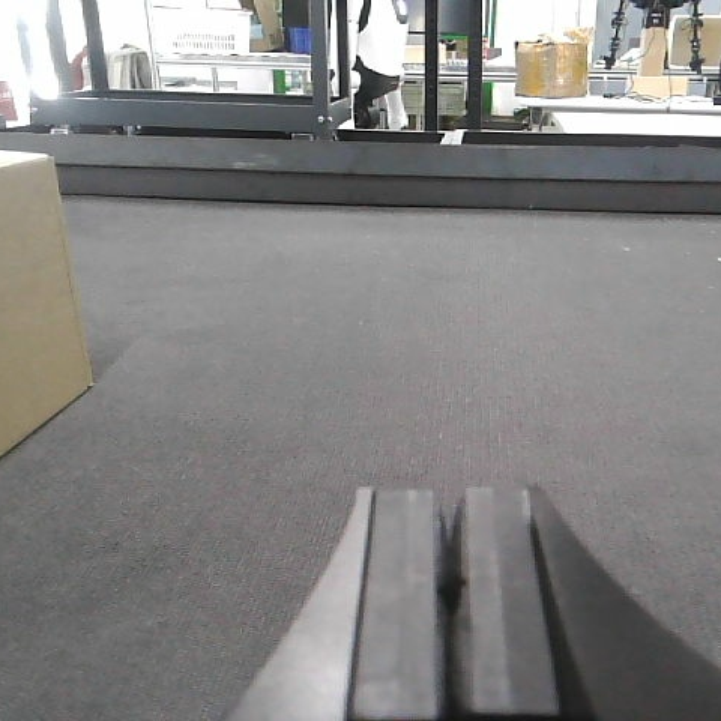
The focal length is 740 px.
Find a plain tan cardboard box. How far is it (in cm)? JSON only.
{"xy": [26, 367], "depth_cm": 43.6}
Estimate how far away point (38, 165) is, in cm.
44.2
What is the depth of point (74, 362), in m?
0.482
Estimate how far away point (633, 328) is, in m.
0.610
